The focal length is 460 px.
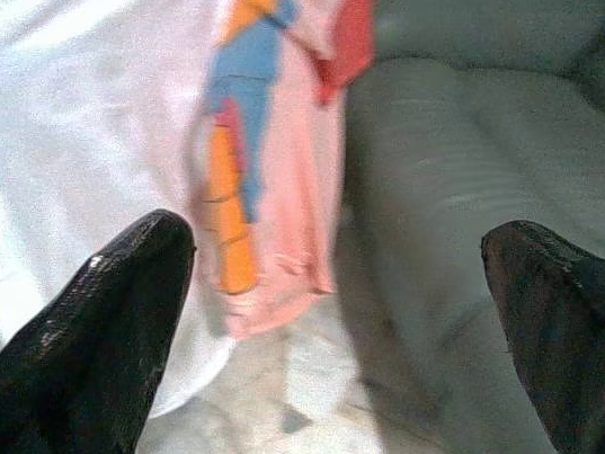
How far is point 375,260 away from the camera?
2.750ft

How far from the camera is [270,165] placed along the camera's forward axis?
51.1cm

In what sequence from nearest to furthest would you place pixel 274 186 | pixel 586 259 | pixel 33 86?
pixel 586 259 < pixel 33 86 < pixel 274 186

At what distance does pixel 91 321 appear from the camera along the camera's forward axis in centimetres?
6.4

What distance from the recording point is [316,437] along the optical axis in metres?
0.844

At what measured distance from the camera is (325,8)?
1.697ft

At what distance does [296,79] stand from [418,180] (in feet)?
1.102

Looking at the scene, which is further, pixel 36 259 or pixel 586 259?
pixel 36 259

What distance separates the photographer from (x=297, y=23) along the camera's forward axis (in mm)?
477

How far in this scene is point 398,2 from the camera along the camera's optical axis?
86.8 centimetres

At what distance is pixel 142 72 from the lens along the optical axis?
51.0 centimetres

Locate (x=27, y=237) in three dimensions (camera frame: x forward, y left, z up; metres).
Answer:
(0.460, 0.276, -0.010)

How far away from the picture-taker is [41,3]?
1.291 ft

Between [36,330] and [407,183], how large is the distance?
0.750m

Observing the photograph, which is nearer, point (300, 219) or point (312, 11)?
point (312, 11)

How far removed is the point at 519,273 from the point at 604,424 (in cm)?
2.9

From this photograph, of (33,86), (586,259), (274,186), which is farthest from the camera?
(274,186)

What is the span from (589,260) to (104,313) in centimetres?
7.7

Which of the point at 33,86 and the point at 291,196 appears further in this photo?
the point at 291,196

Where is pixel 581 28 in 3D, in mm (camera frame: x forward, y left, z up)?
(959, -594, 421)

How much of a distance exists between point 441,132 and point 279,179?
40.3 cm

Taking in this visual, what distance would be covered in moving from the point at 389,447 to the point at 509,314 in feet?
2.767

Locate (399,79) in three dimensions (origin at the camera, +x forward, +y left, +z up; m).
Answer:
(0.869, -0.185, 0.282)
